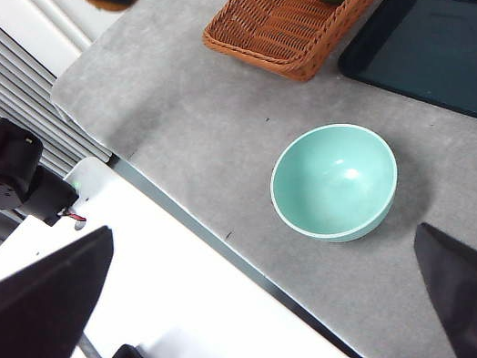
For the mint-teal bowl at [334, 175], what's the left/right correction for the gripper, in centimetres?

Close to 7.5 centimetres to the right.

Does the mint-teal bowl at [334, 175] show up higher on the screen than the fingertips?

Yes.

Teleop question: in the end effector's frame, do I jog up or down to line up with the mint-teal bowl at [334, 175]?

You'd move down.

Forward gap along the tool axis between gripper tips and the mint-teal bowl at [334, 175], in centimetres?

29.1 centimetres from the fingertips.

